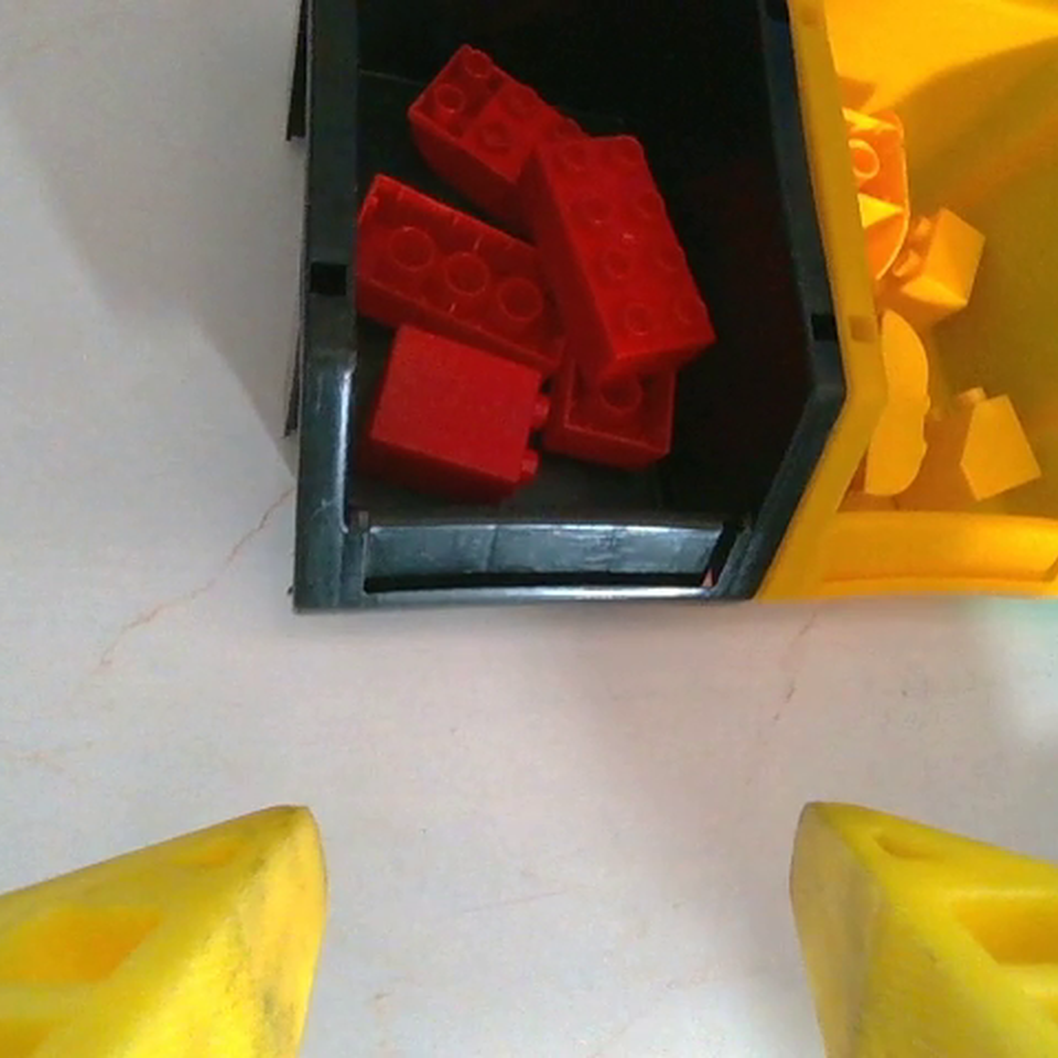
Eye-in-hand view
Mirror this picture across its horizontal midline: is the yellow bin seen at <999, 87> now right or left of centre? Right.
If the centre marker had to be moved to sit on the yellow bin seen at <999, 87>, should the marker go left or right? Right.
